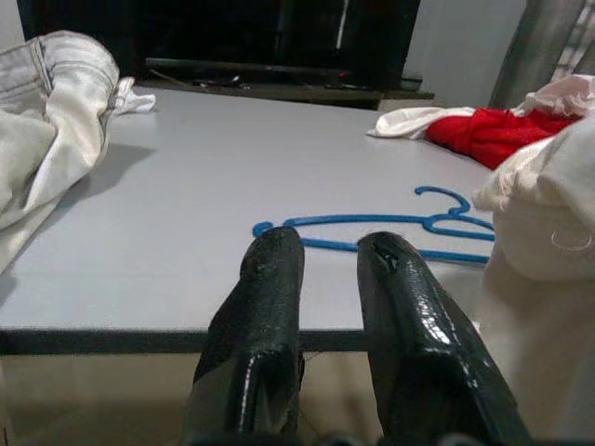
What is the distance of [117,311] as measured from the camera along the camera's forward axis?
193 millimetres

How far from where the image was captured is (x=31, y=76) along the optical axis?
327 mm

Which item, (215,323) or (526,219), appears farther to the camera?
(526,219)

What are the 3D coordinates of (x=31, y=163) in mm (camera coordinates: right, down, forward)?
(-184, -40, 251)

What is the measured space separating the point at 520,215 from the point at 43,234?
0.922 ft

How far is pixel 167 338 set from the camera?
0.19 meters

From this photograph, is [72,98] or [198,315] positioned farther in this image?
[72,98]

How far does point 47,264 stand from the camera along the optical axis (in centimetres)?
22.0

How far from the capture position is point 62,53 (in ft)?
1.03

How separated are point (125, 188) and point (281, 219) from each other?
14.3cm

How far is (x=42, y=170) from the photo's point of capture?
0.847 ft

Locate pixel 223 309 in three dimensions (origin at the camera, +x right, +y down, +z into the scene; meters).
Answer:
(-0.015, 0.016, 0.069)

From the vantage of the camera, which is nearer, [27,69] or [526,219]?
[526,219]

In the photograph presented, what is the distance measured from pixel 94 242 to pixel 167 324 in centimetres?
9.9

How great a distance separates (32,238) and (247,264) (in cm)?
22.9

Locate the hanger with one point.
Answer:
(372, 224)

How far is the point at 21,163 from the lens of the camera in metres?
0.24

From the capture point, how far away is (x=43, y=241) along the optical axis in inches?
9.45
